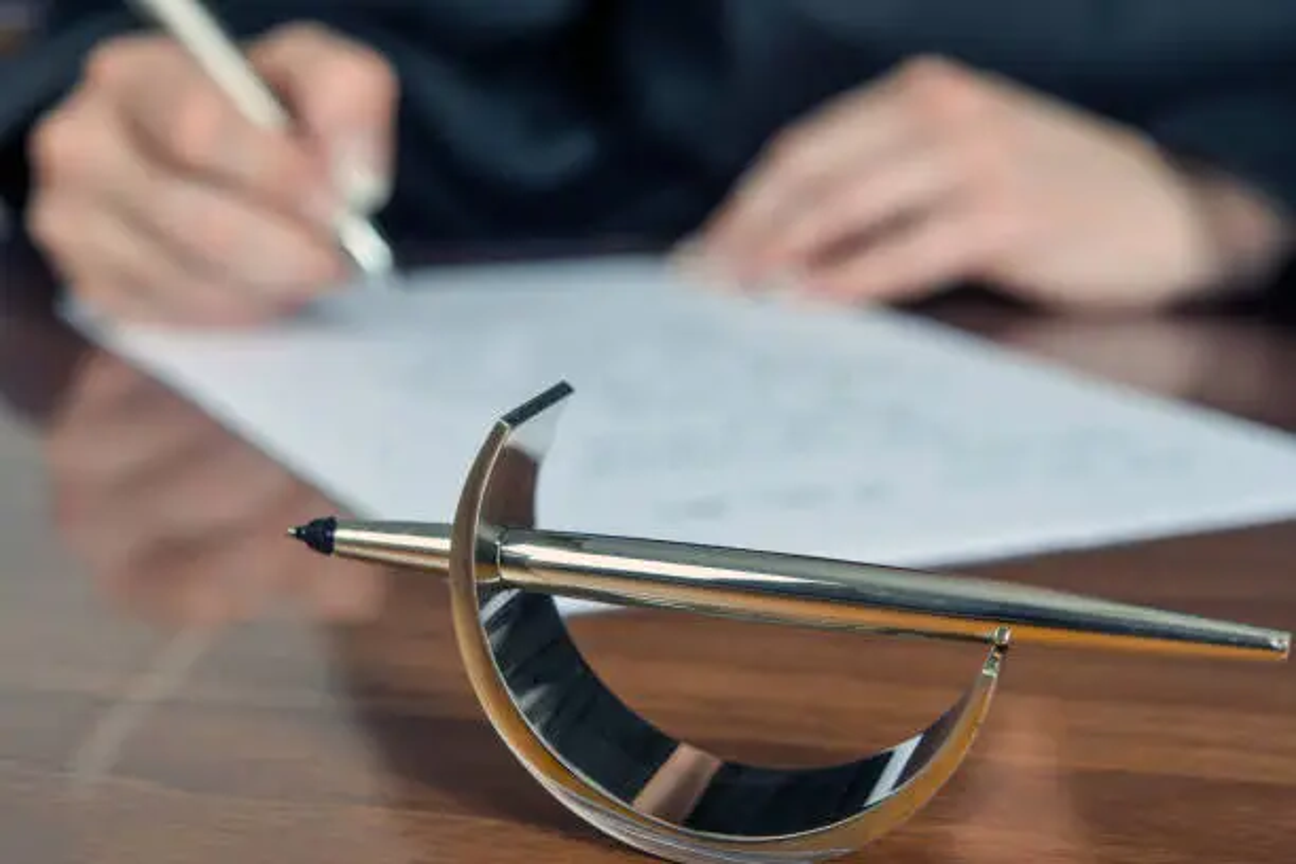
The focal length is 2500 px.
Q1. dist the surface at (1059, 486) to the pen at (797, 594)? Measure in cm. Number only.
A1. 15

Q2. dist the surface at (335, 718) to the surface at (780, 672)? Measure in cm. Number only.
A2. 7

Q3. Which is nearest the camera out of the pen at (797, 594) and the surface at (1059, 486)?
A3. pen at (797, 594)

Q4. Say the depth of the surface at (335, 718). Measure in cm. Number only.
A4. 40

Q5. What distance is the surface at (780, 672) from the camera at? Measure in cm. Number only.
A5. 41

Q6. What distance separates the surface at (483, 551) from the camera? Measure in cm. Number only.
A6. 36

